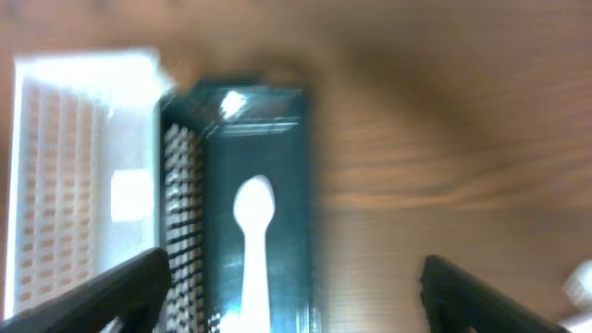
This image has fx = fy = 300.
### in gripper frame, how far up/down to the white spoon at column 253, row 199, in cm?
9.3 down

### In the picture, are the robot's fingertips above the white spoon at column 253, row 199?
no

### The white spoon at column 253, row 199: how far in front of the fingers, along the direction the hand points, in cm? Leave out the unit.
20.1

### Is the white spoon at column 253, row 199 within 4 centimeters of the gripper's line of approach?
no

